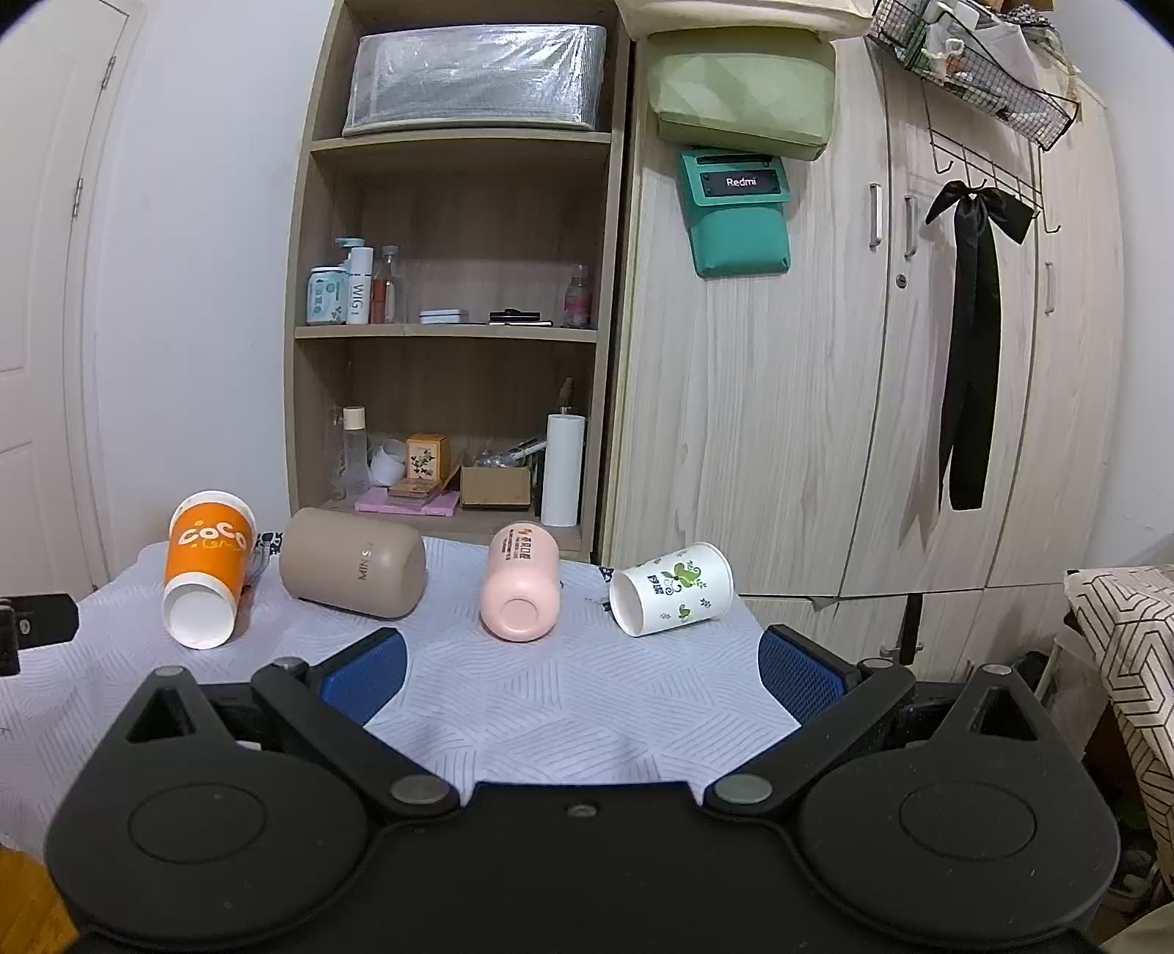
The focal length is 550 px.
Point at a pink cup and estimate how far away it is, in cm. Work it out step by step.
Position in the image: (521, 583)
Edge pixels: (482, 582), (560, 582)
Size in pixels = 560 − 482 = 78 px
Actual size ≈ 5.8 cm
Distance from the camera = focal length × actual size ÷ size in pixels = 550 × 5.8 ÷ 78 = 40.9 cm
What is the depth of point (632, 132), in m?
0.651
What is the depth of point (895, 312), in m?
0.685
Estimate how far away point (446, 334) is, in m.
0.754
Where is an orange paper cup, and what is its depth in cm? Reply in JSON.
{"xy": [209, 565], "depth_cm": 33.9}
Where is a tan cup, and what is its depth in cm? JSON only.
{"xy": [352, 563], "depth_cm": 38.4}
